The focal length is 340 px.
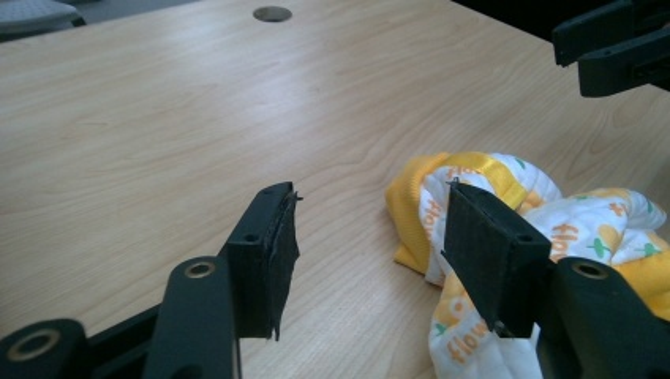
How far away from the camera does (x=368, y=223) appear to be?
0.764ft

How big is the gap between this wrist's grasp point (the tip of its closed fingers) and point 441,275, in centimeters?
10.0

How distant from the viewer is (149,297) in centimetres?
19.0

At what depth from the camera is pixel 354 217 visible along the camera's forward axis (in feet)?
0.773

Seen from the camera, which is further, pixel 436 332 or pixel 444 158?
pixel 444 158

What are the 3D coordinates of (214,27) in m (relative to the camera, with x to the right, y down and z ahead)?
(-0.143, -0.191, 0.402)

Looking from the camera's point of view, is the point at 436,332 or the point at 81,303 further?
the point at 81,303

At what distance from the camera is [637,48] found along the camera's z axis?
0.166 metres

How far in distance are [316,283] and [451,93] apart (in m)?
0.243

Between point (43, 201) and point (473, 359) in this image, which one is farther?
point (43, 201)

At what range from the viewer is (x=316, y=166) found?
26.5 centimetres

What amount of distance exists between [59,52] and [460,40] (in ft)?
1.462

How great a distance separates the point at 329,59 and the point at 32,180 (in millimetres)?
279

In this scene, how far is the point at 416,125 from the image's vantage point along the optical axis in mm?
305

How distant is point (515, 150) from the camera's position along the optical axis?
29.2 cm

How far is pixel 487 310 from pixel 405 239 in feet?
0.421

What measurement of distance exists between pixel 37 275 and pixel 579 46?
0.348m

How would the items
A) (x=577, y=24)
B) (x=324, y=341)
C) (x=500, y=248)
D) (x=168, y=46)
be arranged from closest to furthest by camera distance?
(x=500, y=248)
(x=324, y=341)
(x=577, y=24)
(x=168, y=46)

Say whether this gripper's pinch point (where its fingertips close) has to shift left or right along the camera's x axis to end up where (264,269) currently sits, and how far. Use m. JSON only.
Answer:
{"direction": "left", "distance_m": 0.025}

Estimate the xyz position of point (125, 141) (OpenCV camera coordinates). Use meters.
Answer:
(-0.165, -0.038, 0.269)

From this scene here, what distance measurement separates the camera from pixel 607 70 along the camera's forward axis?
0.568 ft

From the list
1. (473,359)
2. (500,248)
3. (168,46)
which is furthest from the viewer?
(168,46)

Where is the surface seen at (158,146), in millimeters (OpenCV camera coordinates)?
(-138, -34, 268)

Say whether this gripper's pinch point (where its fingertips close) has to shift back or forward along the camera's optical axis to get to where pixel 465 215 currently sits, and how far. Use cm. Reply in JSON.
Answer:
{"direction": "back", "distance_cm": 2.3}

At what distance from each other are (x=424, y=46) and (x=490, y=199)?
1.200ft

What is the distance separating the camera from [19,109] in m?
0.286

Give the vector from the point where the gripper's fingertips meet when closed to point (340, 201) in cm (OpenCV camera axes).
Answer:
(-0.6, 0.1, 13.0)
